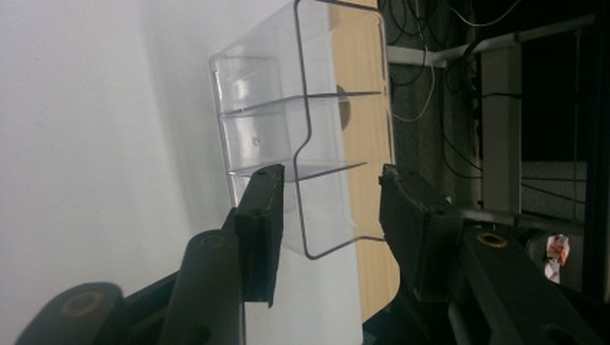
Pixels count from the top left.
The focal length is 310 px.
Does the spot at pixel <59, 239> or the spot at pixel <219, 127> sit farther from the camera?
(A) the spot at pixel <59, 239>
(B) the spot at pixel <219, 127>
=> B
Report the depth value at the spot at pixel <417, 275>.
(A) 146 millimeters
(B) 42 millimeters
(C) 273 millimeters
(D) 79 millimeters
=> D
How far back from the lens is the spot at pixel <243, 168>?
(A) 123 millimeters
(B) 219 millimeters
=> B
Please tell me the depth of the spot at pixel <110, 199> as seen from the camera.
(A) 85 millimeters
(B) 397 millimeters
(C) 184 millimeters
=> C
